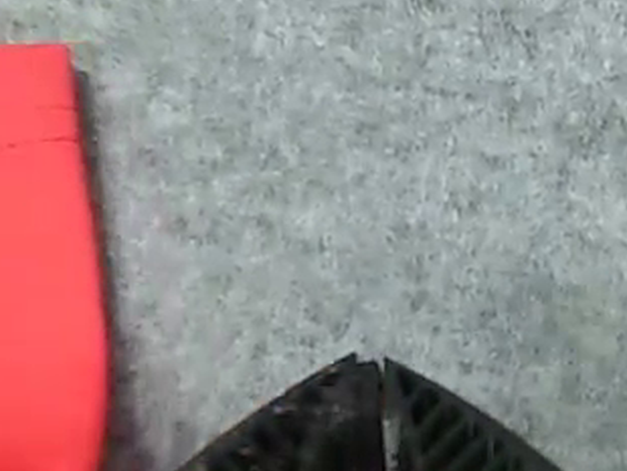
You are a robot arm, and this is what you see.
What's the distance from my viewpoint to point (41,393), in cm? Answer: Roughly 16.5cm.
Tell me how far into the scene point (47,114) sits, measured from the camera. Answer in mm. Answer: Roughly 174mm.
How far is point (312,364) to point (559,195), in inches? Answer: Roughly 2.3in.
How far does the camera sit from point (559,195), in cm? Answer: Roughly 17.6cm.
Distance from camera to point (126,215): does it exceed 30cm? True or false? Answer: False.
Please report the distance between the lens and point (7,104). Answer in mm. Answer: Roughly 174mm.
